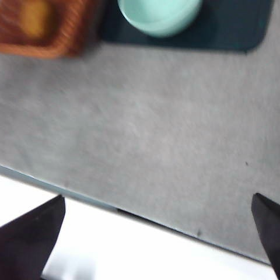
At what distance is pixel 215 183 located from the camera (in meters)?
0.335

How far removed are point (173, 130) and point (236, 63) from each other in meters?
0.125

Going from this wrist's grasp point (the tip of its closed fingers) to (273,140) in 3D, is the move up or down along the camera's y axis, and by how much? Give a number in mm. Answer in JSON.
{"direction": "up", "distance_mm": 28}

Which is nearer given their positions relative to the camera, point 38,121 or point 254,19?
point 254,19

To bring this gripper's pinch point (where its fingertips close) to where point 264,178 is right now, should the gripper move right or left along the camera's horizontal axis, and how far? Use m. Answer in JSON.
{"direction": "right", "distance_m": 0.142}

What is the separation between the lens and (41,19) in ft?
1.450

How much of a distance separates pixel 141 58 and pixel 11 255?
368mm

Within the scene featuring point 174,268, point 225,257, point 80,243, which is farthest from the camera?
point 80,243

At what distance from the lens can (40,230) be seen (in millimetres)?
104

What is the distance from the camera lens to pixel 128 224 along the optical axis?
1.242 feet

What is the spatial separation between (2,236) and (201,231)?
0.940 feet

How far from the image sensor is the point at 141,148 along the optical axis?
1.268ft

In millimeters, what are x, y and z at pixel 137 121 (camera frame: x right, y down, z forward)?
(-4, -28, 397)

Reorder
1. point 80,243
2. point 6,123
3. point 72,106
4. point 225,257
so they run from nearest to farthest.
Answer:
1. point 225,257
2. point 80,243
3. point 72,106
4. point 6,123

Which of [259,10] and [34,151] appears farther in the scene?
[34,151]

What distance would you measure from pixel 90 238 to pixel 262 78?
1.088 ft

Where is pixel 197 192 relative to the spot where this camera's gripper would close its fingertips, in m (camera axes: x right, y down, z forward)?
(0.066, 0.040, 0.220)

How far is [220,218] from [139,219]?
11.4 cm

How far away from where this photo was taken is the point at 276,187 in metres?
0.305

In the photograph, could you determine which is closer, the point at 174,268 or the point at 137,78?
the point at 174,268

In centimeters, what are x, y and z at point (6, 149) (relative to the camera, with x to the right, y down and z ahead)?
(-23.9, 1.7, 49.5)

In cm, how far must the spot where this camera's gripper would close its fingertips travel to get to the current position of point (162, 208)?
24.6

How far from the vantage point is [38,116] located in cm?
47.8

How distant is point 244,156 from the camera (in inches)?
12.84

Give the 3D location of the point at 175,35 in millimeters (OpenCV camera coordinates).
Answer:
(53, -157, 393)

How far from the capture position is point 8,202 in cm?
47.3

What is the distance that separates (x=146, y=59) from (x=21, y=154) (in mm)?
273
